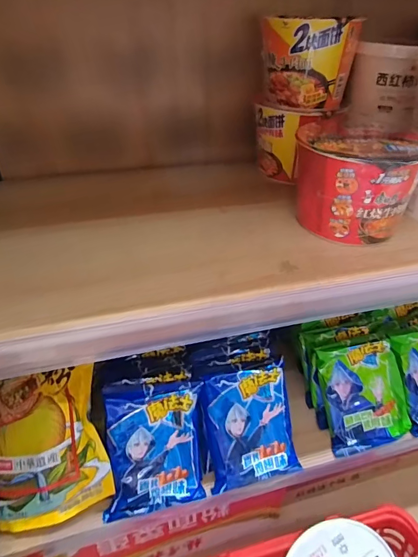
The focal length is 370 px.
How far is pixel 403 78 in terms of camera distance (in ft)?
1.496

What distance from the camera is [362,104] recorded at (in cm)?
50.2

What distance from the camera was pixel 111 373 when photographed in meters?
0.539

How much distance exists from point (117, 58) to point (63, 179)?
20.0 cm

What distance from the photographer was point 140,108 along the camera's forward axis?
541 millimetres

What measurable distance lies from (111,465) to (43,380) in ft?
0.466

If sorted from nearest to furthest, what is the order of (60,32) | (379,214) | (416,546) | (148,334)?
(148,334), (379,214), (60,32), (416,546)

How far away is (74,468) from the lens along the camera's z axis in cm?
49.9

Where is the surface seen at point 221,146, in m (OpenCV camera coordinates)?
(0.021, -0.228, 0.593)

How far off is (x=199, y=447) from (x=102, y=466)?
124 mm

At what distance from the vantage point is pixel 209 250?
0.407 meters

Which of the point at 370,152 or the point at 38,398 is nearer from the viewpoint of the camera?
the point at 370,152

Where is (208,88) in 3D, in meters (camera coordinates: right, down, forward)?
(-0.001, -0.302, 0.535)

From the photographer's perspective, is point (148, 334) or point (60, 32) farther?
point (60, 32)

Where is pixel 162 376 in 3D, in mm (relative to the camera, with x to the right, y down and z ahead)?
(-62, 124, 527)

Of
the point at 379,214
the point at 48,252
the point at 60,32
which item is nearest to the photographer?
the point at 379,214

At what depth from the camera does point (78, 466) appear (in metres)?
0.500

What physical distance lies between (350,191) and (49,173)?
444 mm

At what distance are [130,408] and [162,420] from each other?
0.149 ft

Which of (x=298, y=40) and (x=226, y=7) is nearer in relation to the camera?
(x=298, y=40)

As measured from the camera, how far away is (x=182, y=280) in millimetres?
380

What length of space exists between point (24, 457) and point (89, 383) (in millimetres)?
103

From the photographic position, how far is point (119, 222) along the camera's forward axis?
0.471 meters
